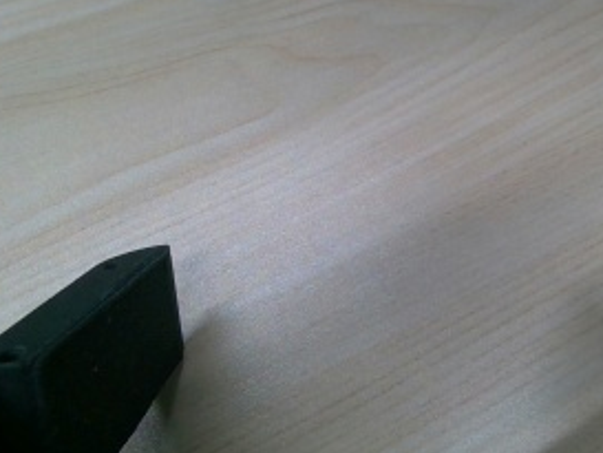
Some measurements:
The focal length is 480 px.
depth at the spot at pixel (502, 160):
12 centimetres
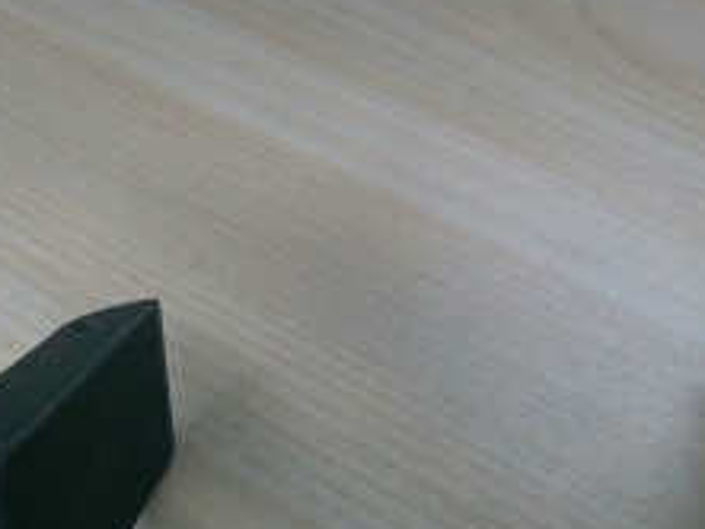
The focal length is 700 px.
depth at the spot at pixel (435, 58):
15 centimetres
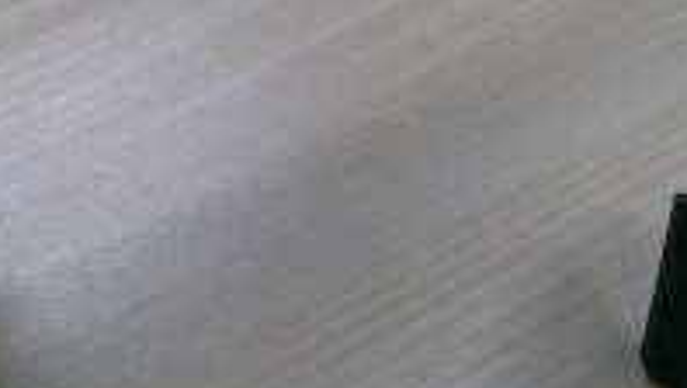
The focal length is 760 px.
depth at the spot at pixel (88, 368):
10 centimetres
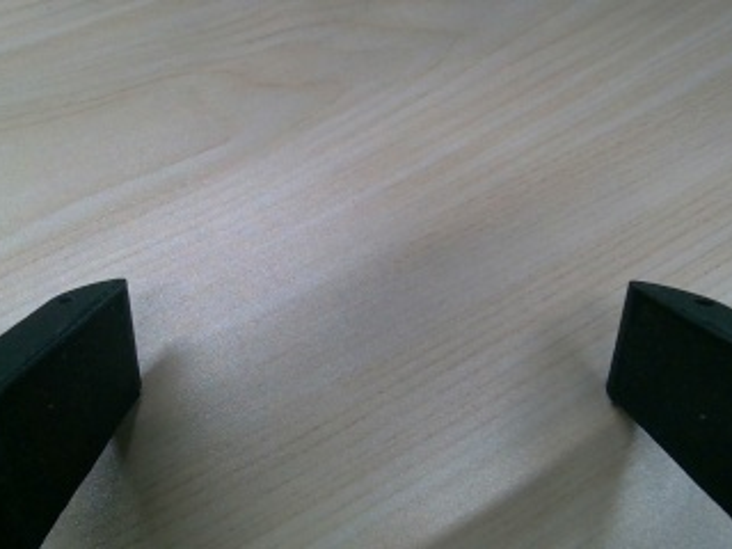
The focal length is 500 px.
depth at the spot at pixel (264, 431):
10 centimetres
